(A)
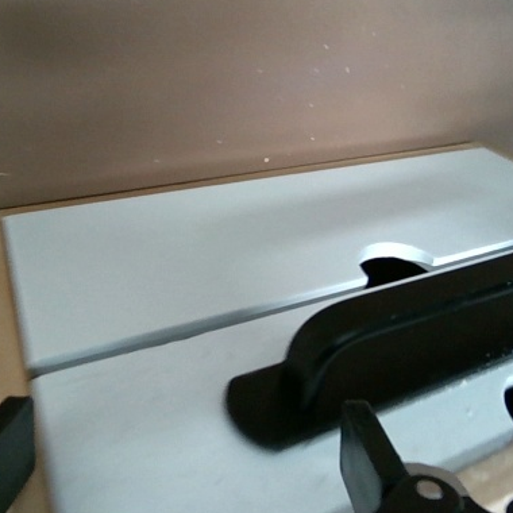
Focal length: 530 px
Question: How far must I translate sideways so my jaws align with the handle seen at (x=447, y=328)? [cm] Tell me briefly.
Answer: Best guess: 9.4 cm right.

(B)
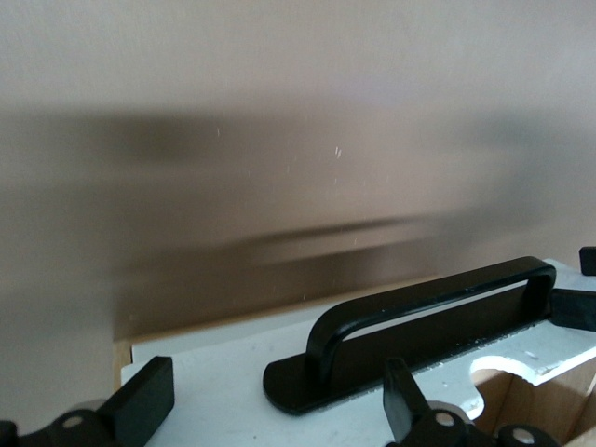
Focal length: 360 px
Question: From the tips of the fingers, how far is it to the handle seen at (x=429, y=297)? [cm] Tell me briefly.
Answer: 8.4 cm away.

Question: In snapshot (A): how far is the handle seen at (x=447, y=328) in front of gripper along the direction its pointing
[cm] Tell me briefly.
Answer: Around 3.1 cm to go.

